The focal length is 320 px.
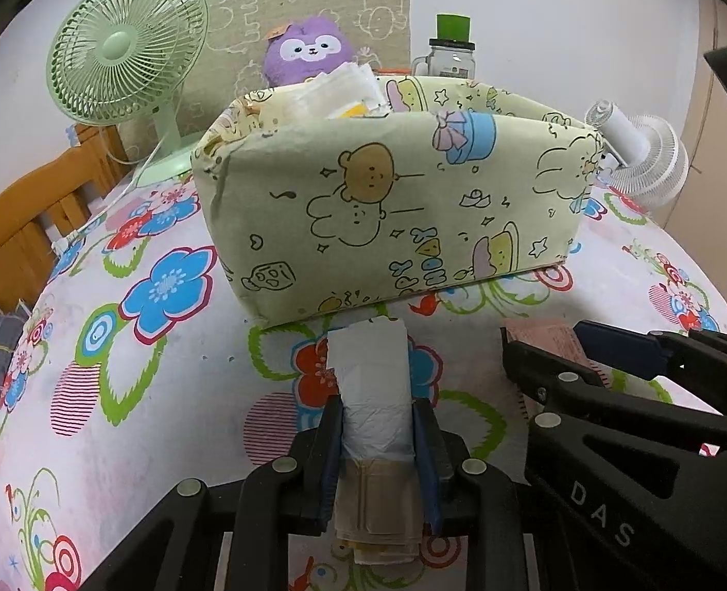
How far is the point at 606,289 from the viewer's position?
0.559ft

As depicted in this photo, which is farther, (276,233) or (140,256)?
(140,256)

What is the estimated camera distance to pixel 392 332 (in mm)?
130

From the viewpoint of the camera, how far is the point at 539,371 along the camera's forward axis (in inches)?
4.03

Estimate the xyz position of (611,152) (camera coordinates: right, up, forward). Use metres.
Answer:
(0.554, 0.344, 0.501)

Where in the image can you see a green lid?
(453, 28)

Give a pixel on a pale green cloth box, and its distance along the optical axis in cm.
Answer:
(397, 211), 12.1 cm

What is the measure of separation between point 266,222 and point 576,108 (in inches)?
33.99

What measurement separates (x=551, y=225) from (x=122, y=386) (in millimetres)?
258

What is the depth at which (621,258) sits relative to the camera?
193mm

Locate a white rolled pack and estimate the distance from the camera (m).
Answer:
(371,376), 0.115 m

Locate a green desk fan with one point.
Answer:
[124, 51]

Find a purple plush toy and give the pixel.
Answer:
(310, 51)

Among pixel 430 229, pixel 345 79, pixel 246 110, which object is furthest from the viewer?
pixel 246 110

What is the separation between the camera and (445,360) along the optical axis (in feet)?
0.467

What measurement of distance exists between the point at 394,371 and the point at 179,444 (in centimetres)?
10.5

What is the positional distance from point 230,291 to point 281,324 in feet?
0.167

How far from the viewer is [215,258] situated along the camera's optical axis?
20.9cm

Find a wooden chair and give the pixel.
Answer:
[21, 221]

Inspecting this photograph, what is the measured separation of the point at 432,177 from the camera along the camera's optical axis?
0.368 feet

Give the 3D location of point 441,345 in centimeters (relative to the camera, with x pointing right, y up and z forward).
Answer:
(3.8, -2.4, 14.8)

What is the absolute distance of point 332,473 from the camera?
0.261ft

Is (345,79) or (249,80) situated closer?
(345,79)
